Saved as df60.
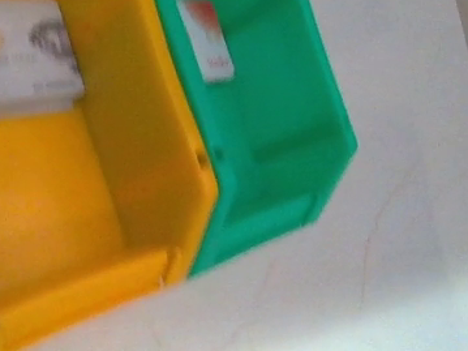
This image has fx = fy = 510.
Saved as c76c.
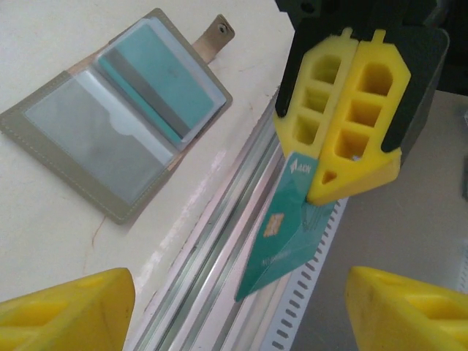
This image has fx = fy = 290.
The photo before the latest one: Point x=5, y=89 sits 25.0 centimetres from the camera.
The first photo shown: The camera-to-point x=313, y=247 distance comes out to 39.6 centimetres.
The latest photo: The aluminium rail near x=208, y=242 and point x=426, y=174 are 42.4 centimetres apart.
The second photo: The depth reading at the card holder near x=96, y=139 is 20.7 centimetres.
